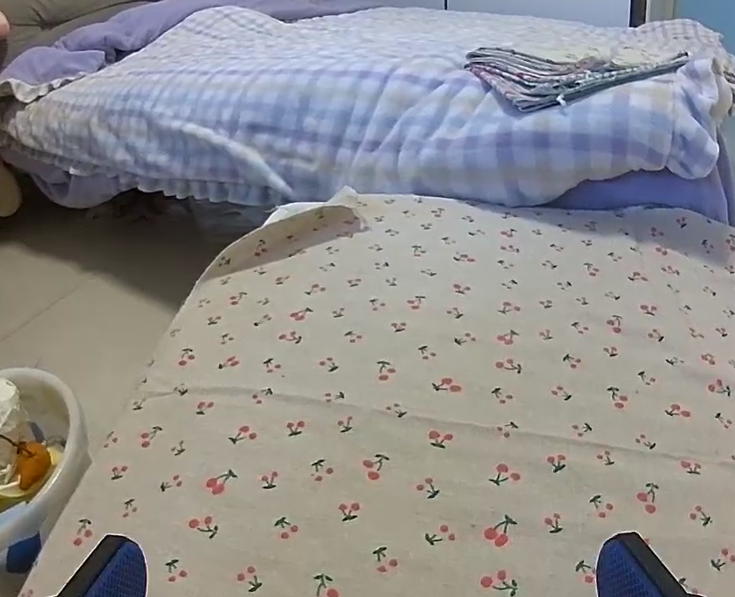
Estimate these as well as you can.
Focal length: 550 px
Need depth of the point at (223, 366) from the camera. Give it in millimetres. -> Estimated at 368 millimetres.
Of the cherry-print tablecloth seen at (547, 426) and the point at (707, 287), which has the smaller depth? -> the cherry-print tablecloth seen at (547, 426)
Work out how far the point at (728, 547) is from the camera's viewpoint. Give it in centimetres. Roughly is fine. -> That's 22 centimetres.
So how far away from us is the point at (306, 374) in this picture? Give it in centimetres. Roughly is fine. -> The point at (306, 374) sits about 35 centimetres away.
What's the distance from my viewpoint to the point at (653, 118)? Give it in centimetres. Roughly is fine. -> 44 centimetres from the camera.
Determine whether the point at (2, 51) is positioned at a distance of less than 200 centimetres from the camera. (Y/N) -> Y
